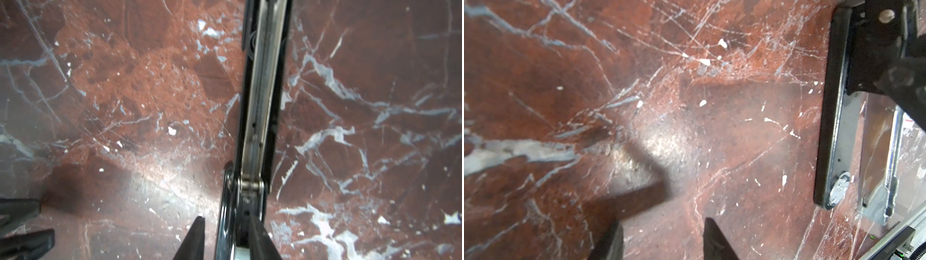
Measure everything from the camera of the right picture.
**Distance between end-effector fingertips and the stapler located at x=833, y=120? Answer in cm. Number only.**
13.6

